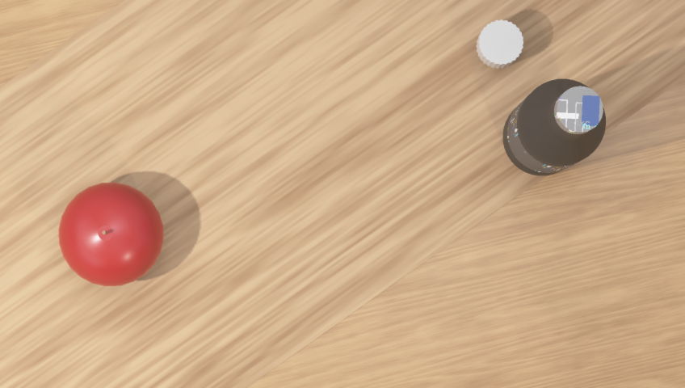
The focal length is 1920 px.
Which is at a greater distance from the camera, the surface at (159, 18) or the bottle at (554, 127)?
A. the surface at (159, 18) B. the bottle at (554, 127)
A. the surface at (159, 18)
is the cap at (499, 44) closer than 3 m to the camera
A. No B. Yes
B. Yes
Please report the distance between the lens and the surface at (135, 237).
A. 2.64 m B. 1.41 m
B. 1.41 m
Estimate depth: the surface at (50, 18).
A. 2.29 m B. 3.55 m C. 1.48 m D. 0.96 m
C. 1.48 m
